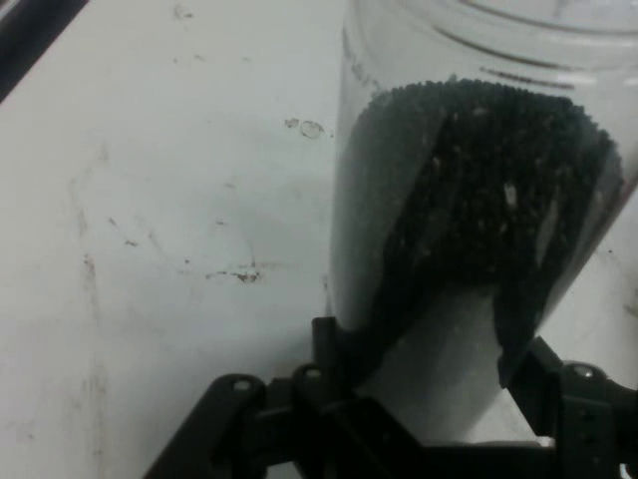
> How far is point (x=126, y=296) from where the picture was taken?
1. 535 millimeters
2. 247 millimeters
2
> Depth ordering question: point (x=572, y=355) in front of point (x=19, y=115) relative to the camera?
1. Yes
2. No
1
> What's the spatial distance between point (x=126, y=296) and point (x=330, y=122)?
1. 356 millimeters
2. 223 millimeters
3. 139 millimeters
4. 570 millimeters
3
> What is the distance between the camera and point (x=31, y=438)?
1. 397 millimeters
2. 745 millimeters
3. 211 millimeters
4. 1399 millimeters
3
> Point (x=572, y=355) to point (x=554, y=325), how far?
14 millimeters
> Using depth, how far is point (x=31, y=438) from point (x=19, y=115)?
1. 87 millimeters
2. 173 millimeters
3. 346 millimeters
4. 692 millimeters
2
